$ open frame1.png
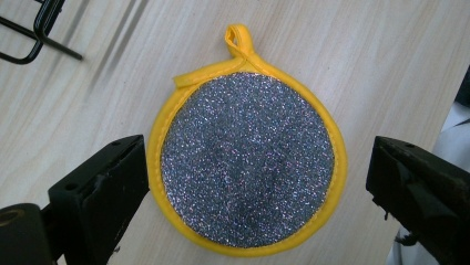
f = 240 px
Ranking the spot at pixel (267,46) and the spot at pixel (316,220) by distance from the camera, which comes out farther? The spot at pixel (267,46).
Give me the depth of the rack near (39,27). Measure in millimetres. 123 mm.
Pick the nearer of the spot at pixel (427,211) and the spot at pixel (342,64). The spot at pixel (427,211).
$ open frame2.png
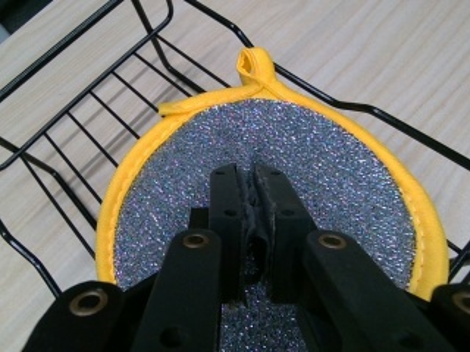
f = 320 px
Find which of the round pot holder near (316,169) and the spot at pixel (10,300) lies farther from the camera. The spot at pixel (10,300).
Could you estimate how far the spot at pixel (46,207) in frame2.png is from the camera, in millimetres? 196 mm.
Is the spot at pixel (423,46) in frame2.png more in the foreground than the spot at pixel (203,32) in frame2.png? Yep.
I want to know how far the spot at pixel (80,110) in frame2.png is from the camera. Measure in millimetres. 221 mm.
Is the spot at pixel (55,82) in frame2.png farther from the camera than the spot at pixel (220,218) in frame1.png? Yep.
